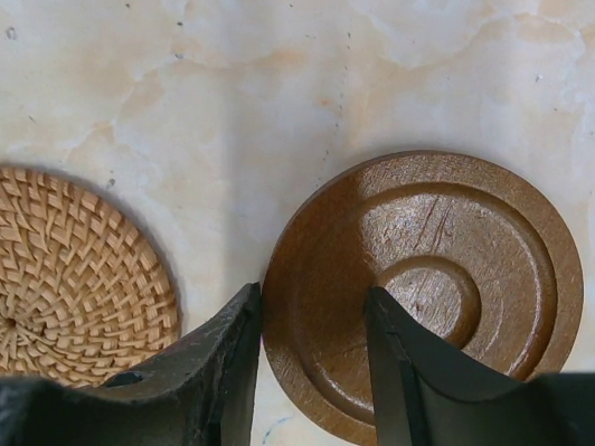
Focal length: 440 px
Where does the brown coaster at pixel (424, 285) sit laterally compared with the fingertips? Round it.
=> right by 4 cm
Q: how far are the fingertips from the tan coaster at pixel (60, 280)? Round it.
=> 8 cm
